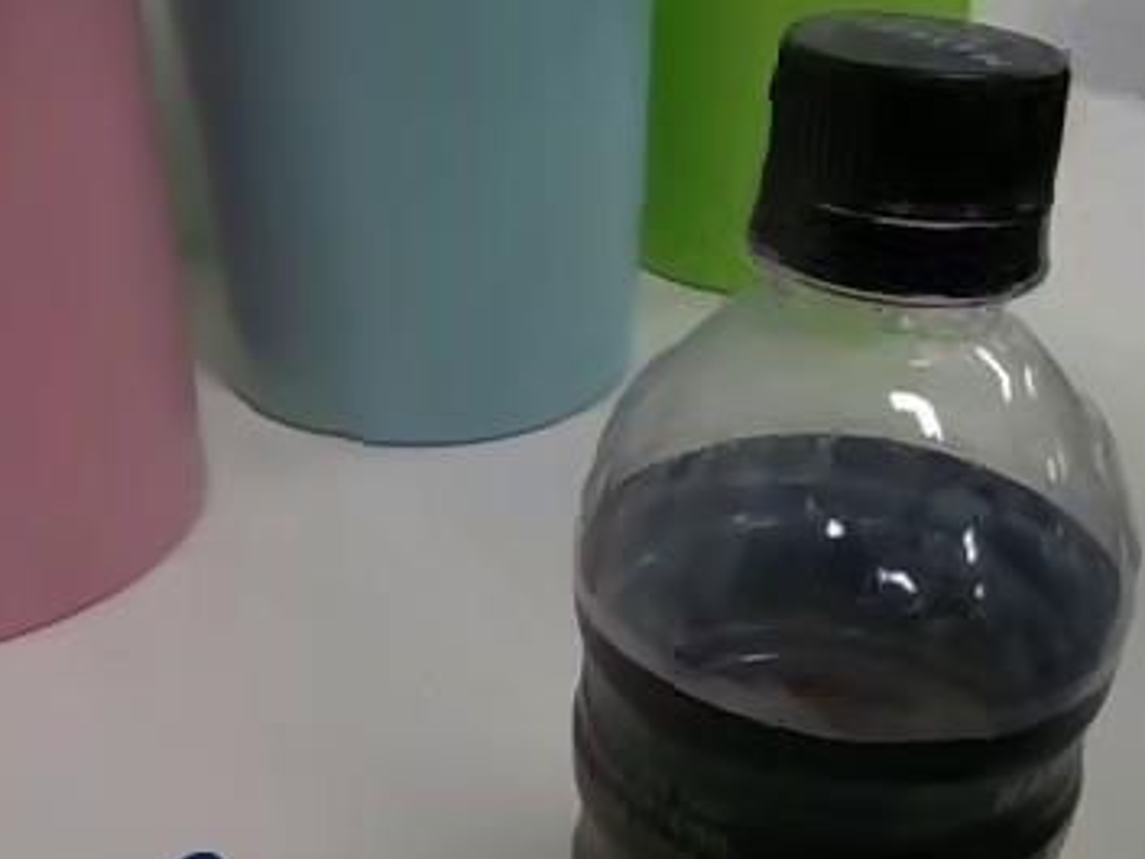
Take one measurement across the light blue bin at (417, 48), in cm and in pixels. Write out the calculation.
Real size ≈ 14.2 cm
Endpoints: (181, 38), (648, 59)
Size in pixels = √((648 − 181)² + (59 − 38)²) = 467 px
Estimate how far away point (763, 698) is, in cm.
13.7
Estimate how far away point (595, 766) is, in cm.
16.2
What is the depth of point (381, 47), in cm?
35.8
